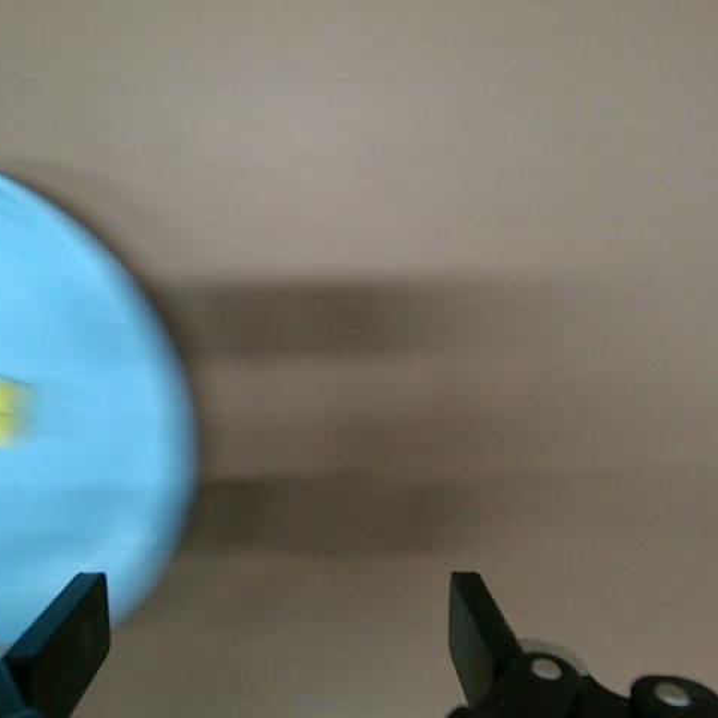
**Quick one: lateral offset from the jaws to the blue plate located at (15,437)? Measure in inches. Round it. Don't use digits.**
Four inches to the left

